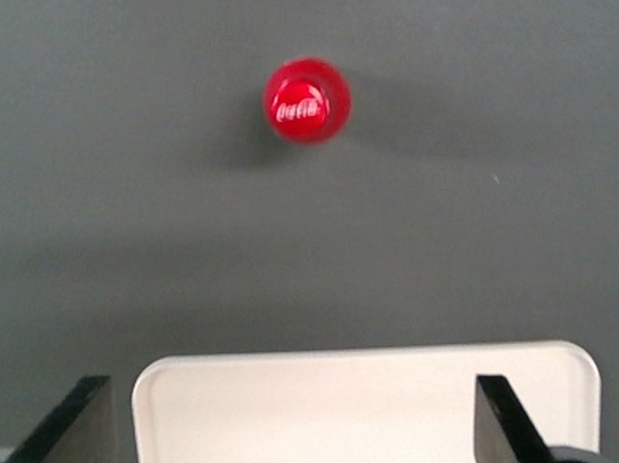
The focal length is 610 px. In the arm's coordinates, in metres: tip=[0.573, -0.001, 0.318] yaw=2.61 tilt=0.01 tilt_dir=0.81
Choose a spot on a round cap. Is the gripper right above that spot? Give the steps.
Round cap: pixel (308, 102)
Spot straight below the gripper: (317, 186)
Gap right in the image ≈ 0.001 m
Gap up in the image ≈ 0.068 m
Image right, in the arm's axes = (cos(yaw), sin(yaw)) = (cos(2.61), sin(2.61)) = (-0.862, 0.507)
Image up, in the arm's axes = (-sin(yaw), cos(yaw)) = (-0.507, -0.862)
Move = gap right × image right + gap up × image up = 0.001 × (-0.862, 0.507) + 0.068 × (-0.507, -0.862) = (-0.035, -0.058) m
Goal = tip + move = (0.573, -0.001) + (-0.035, -0.058) = (0.538, -0.059) m
Length of the move = √((-0.035)² + (-0.058)²) = 0.068 m
Lined up (within 0.02 m)? 0.068 ≥ 0.02, so no
